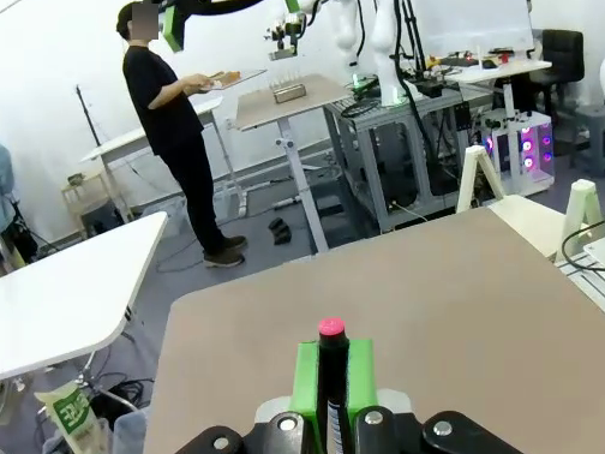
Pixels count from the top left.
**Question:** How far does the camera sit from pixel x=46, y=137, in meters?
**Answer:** 3.751 meters

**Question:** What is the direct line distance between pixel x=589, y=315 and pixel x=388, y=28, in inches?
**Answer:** 81.7 inches

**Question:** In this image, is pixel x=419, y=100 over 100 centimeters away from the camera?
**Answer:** Yep

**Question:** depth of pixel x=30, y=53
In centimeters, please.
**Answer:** 339.9 centimeters

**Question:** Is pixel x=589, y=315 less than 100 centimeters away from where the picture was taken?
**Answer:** Yep

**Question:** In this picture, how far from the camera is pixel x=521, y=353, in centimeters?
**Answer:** 44.0 centimeters

